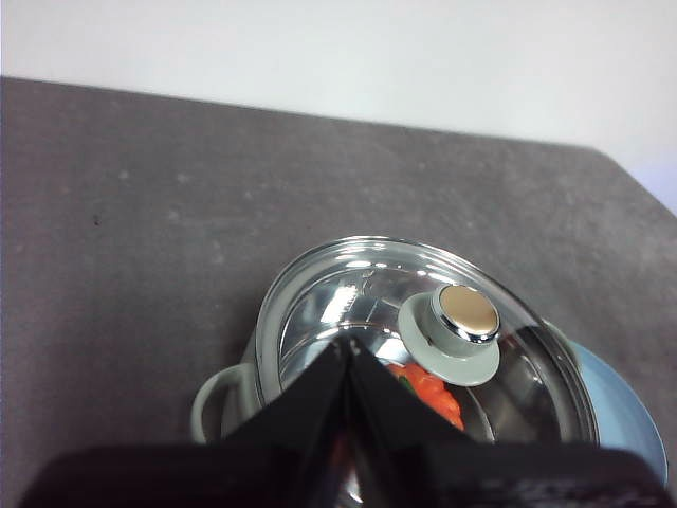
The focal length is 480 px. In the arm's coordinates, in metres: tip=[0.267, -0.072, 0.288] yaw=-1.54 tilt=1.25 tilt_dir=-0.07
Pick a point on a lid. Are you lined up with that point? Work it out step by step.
Lid: at (349, 287)
Spot straight below the gripper: below the image
Error right in the image: about 0.048 m
Error up in the image: about 0.196 m
Image right, in the arm's axes = (cos(yaw), sin(yaw)) = (cos(-1.54), sin(-1.54)) = (0.031, -1.000)
Image up, in the arm's axes = (-sin(yaw), cos(yaw)) = (1.000, 0.031)
Move = error right * image right + error up * image up = 0.048 * (0.031, -1.000) + 0.196 * (1.000, 0.031) = (0.197, -0.042) m
New position = tip + move = (0.267, -0.072) + (0.197, -0.042) = (0.464, -0.114) m
Distance to move = sqrt(0.197^2 + (-0.042)^2) = 0.201 m
Lined up (within 0.02 m)? 0.201 >= 0.02, so no
